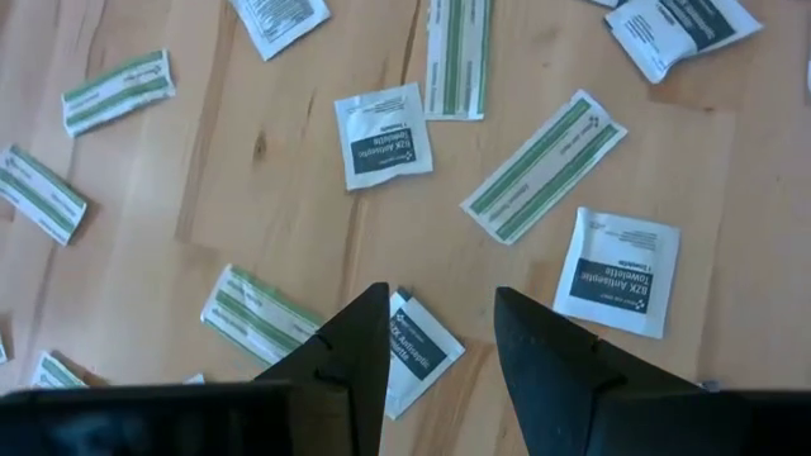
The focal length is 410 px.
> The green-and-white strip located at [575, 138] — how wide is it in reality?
About 33 mm.
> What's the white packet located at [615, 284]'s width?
About 52 mm.
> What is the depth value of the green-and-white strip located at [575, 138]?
About 219 mm.
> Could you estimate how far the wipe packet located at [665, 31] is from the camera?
About 213 mm.
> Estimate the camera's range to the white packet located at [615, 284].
About 209 mm.
